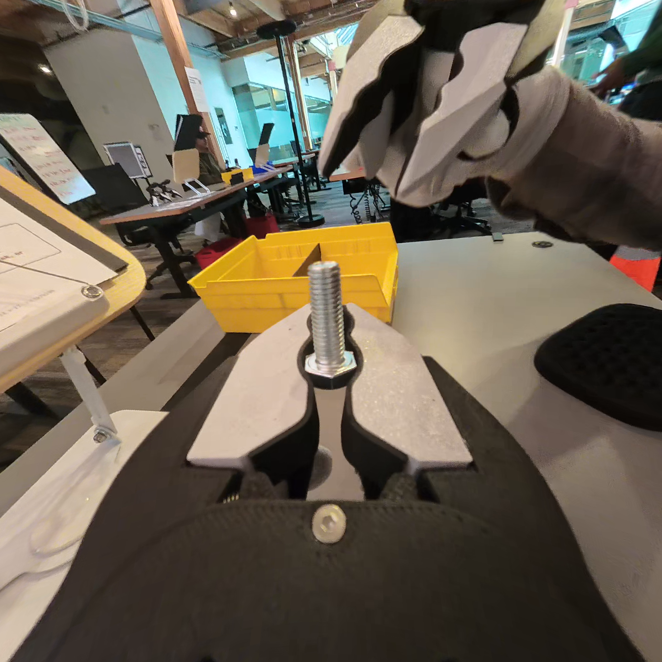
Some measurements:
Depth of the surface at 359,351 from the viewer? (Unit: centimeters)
About 9.5 cm.
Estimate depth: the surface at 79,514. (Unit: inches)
About 9.7 in.
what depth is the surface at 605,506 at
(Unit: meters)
About 0.198 m.
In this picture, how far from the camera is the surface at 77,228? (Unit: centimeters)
About 26.1 cm.
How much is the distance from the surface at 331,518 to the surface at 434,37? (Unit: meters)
About 0.227 m.
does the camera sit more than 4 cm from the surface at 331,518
Yes.
